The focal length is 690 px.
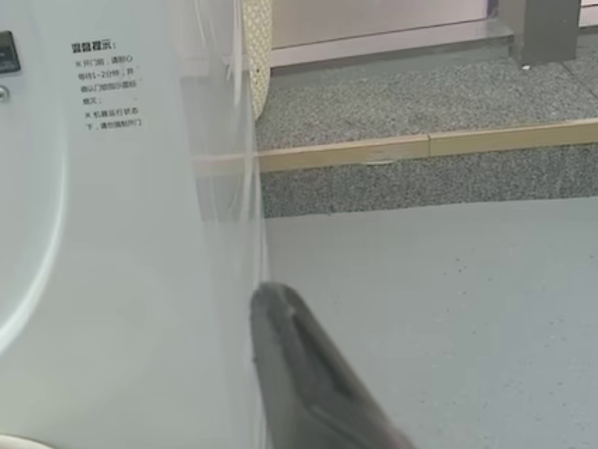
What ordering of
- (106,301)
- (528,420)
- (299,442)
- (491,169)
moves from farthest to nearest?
(491,169) → (528,420) → (106,301) → (299,442)

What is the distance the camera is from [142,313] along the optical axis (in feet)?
1.39

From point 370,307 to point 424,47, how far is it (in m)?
0.56

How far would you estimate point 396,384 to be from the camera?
0.83 m

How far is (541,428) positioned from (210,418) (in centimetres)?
42.3

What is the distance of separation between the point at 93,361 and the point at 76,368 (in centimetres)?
1.4

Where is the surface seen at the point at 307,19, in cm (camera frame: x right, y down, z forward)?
(1.2, -37.9, 132.1)

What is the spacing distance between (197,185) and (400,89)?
891 mm

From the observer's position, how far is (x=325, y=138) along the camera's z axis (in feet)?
3.65

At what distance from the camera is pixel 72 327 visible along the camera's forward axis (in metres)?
0.43

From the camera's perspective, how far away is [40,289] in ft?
1.36

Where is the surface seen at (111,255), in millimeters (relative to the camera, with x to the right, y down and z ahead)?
(-109, 19, 401)

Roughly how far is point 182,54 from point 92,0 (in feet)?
0.19

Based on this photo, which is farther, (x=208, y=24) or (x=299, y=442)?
(x=208, y=24)

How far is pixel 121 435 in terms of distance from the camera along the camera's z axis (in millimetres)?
480

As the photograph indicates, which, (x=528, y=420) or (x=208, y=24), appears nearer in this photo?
(x=208, y=24)

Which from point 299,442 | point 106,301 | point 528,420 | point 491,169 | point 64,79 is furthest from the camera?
point 491,169

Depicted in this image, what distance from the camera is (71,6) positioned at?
0.32 metres

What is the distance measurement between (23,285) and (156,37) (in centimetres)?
19.6

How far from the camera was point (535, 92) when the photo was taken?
3.853 feet

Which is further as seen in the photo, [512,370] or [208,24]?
[512,370]

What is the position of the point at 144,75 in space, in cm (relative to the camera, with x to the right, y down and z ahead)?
(-7.7, -7.5, 34.4)

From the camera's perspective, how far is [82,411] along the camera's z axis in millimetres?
468
